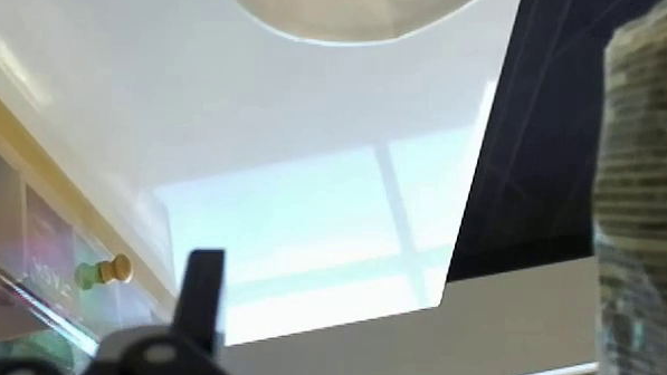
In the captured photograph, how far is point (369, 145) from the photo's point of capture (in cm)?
49.9

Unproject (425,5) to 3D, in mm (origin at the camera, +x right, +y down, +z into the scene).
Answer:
(25, -50, 227)

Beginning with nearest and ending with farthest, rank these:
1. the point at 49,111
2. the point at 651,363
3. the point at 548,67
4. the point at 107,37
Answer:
the point at 651,363
the point at 107,37
the point at 49,111
the point at 548,67

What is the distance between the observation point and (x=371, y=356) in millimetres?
2867

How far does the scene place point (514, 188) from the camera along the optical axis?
2.566 m

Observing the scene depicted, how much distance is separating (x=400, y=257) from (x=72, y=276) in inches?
11.64

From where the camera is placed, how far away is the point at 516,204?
266.2 centimetres

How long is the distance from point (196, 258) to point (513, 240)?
9.307 feet

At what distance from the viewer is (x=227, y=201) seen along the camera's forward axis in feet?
1.726

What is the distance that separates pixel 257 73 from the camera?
0.414 meters

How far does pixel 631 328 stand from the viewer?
0.156 metres

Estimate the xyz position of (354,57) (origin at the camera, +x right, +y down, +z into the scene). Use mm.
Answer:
(10, -66, 420)

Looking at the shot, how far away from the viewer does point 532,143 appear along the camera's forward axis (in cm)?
233.6

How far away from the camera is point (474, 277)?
297.8cm

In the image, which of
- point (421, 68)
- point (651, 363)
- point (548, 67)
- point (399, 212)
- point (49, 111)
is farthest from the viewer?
point (548, 67)

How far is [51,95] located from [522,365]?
2669 millimetres

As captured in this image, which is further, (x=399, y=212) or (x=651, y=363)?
(x=399, y=212)

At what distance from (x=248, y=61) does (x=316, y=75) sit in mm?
40

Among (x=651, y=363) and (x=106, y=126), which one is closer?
(x=651, y=363)

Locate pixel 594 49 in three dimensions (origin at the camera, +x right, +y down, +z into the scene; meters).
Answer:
(0.610, -0.324, 1.998)

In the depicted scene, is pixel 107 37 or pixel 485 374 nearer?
pixel 107 37

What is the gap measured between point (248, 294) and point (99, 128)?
0.904ft

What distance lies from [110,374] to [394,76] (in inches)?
13.41
